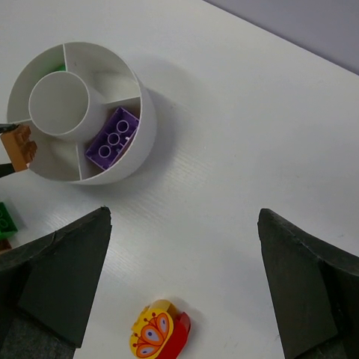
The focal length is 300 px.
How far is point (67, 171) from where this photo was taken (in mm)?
379

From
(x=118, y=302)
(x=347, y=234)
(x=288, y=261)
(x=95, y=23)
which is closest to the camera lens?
(x=288, y=261)

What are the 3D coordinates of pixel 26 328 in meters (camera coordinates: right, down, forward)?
(-0.040, 0.039, 0.079)

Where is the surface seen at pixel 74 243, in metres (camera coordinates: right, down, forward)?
(-0.038, 0.023, 0.109)

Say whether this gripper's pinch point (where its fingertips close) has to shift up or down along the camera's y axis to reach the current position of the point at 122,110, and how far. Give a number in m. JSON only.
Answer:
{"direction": "up", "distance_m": 0.090}

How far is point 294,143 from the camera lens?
0.36 meters

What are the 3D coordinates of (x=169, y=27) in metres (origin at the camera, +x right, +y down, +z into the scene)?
(-0.014, -0.205, 0.395)

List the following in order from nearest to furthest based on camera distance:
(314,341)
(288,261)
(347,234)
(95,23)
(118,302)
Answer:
(314,341) → (288,261) → (347,234) → (118,302) → (95,23)

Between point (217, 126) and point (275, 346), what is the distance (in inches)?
11.00

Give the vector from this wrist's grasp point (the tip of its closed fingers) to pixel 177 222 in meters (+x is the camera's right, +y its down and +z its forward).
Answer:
(-0.004, 0.037, 0.227)

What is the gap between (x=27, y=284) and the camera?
0.08m

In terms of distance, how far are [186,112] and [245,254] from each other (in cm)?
19.6

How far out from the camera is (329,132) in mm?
354

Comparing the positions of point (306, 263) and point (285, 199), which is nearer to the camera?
point (306, 263)

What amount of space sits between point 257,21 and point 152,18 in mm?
142

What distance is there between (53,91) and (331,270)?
0.31 m

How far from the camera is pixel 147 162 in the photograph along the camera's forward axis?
38.8 centimetres

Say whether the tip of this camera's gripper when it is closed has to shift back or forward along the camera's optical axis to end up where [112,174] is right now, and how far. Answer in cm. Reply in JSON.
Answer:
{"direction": "forward", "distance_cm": 16.2}

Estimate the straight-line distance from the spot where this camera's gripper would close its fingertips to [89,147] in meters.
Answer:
0.20

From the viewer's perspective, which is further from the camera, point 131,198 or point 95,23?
point 95,23

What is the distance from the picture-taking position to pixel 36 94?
11.39 inches

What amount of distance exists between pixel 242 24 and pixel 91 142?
249mm

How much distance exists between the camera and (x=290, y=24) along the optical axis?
0.36 meters

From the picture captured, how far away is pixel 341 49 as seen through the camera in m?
0.35

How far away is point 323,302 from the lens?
0.07 m

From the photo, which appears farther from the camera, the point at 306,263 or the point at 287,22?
the point at 287,22

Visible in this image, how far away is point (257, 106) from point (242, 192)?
0.11 m
